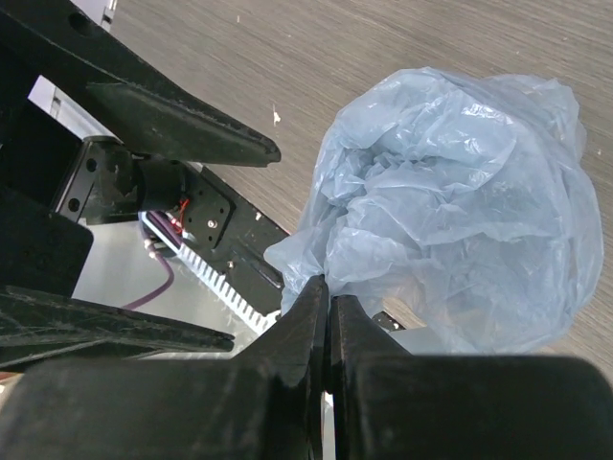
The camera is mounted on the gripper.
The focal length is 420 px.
1. Estimate the extra distance from the camera to pixel (435, 222) compared with pixel (374, 349).
[a] 5.0cm
[b] 10.0cm
a
